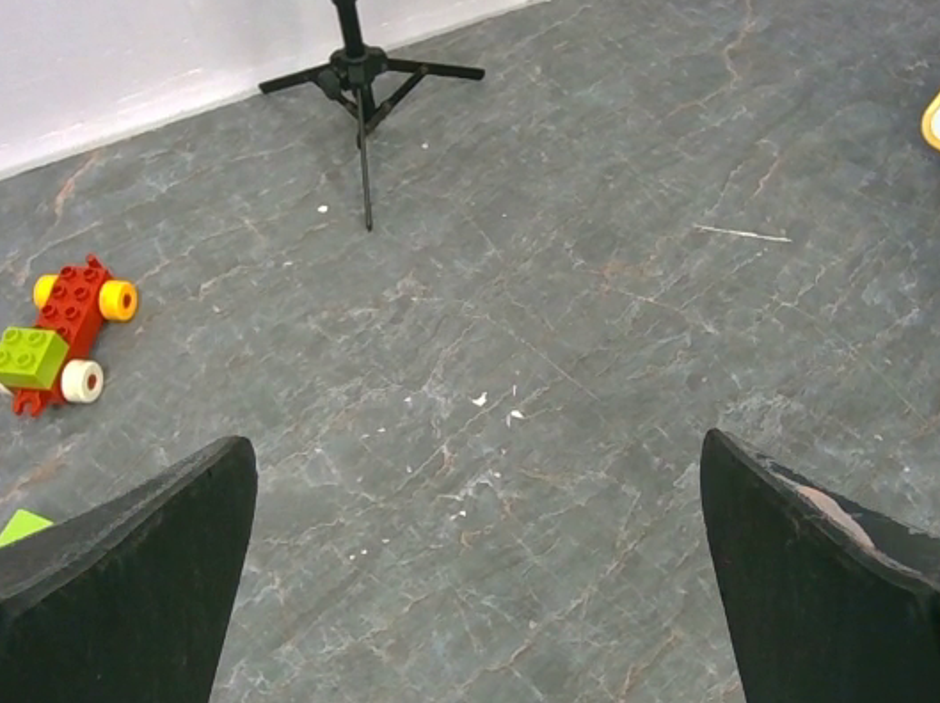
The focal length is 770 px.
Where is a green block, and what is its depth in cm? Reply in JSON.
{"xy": [31, 354], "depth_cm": 46.1}
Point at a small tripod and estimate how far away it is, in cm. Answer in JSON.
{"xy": [349, 78], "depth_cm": 56.0}
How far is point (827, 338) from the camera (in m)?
0.506
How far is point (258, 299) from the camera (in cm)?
53.6
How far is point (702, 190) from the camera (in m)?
0.575
